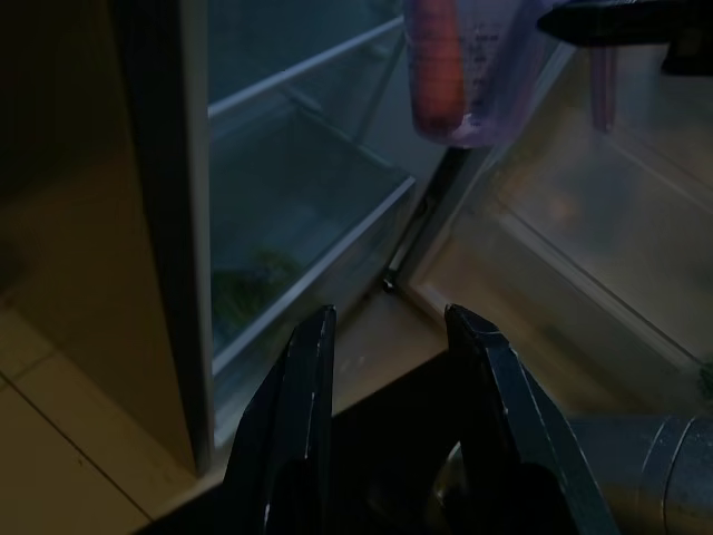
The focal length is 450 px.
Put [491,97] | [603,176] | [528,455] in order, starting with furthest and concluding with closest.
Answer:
[603,176] > [491,97] > [528,455]

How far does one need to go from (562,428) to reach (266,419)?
0.161 feet

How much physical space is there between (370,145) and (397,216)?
0.123 metres

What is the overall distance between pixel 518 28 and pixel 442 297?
59.9 centimetres

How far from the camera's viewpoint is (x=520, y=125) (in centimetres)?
33.1

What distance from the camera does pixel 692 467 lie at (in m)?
0.243

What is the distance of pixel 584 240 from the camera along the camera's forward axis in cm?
60.5

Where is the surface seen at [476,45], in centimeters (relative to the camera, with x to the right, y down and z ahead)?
(7.3, -14.2, 28.4)

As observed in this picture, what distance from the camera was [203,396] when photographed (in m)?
0.408

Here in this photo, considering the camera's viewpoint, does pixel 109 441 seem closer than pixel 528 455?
No

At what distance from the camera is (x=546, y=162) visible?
1.900ft

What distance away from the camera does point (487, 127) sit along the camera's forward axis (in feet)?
1.062

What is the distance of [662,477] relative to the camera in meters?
0.247

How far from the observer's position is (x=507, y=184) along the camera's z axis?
2.043 ft

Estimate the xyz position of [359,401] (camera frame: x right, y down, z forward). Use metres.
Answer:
(-0.004, 0.235, 0.781)

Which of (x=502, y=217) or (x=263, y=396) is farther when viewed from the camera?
(x=502, y=217)

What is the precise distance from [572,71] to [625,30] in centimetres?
28.0

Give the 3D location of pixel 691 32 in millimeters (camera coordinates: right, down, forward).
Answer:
(170, -121, 230)

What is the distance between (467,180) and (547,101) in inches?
6.04

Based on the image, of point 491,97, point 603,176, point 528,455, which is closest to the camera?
point 528,455

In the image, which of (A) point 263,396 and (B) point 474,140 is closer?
(A) point 263,396

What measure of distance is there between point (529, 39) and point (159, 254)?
0.845ft

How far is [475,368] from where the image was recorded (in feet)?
0.283
